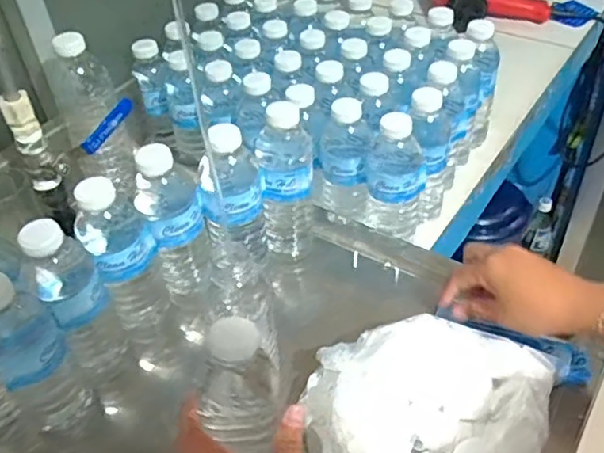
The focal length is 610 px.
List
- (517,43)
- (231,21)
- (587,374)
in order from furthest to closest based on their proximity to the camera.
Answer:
1. (517,43)
2. (231,21)
3. (587,374)

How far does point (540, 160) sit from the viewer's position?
1.48 m

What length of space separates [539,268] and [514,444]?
0.472ft

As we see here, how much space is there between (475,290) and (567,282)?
79mm

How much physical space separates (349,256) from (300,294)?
0.07m

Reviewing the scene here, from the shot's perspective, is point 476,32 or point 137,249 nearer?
point 137,249

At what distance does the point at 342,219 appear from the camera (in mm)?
702

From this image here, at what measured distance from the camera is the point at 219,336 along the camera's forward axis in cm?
38.7

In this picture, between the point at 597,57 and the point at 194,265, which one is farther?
the point at 597,57

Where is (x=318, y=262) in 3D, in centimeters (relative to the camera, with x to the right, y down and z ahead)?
(1.8, 3.9, 66.4)

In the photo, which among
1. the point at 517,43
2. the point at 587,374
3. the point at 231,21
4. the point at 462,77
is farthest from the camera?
the point at 517,43

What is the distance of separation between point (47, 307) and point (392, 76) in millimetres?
460

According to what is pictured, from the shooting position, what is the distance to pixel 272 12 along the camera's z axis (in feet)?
2.72

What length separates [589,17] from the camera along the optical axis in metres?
1.09

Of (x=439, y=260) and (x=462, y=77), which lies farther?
(x=462, y=77)

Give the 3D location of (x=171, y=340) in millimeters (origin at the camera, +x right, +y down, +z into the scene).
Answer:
(-135, 118, 631)

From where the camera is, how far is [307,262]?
26.23 inches

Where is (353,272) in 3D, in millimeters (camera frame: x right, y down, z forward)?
(55, 49, 652)

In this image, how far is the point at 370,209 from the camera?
0.68m

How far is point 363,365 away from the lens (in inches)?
19.54

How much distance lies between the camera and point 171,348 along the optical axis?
2.082ft

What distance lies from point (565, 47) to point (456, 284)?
0.66 m

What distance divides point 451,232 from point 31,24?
564mm
